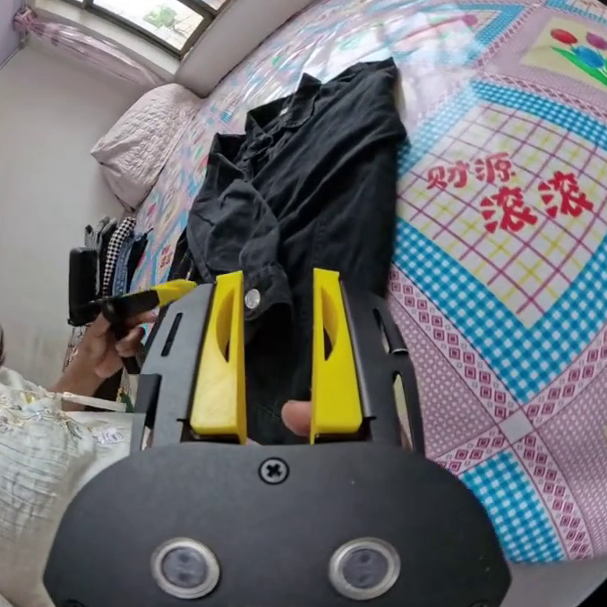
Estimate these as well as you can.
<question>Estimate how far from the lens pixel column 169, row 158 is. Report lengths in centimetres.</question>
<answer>166.8 cm</answer>
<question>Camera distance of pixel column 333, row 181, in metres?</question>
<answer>0.288 m</answer>
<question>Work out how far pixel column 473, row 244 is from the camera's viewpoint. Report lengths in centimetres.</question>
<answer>19.4 cm</answer>
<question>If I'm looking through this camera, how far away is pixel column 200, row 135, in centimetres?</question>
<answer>115.1 cm</answer>
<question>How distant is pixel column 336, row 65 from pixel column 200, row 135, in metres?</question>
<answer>1.029 m</answer>
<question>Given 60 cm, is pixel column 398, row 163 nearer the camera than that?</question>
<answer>Yep</answer>
